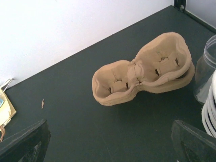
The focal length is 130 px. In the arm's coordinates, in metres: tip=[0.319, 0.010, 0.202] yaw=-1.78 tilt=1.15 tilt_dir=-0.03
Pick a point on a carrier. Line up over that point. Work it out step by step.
Carrier: pixel (141, 76)
Spot straight below the gripper: (150, 161)
Offset right in the image ≈ 0.019 m, ignoring height (the point only appears left of the landing spot because of the viewpoint)
Offset up in the image ≈ 0.144 m
Image right, in the arm's axes = (cos(yaw), sin(yaw)) = (cos(-1.78), sin(-1.78)) = (-0.208, -0.978)
Image up, in the arm's axes = (-sin(yaw), cos(yaw)) = (0.978, -0.208)
Move = offset right · image right + offset up · image up = 0.019 · (-0.208, -0.978) + 0.144 · (0.978, -0.208) = (0.137, -0.049) m
Target = tip + move = (0.319, 0.010) + (0.137, -0.049) = (0.456, -0.039) m
Distance to move = √(0.137² + (-0.049)²) = 0.145 m
Lined up already (within 0.02 m)? 0.145 ≥ 0.02, so no
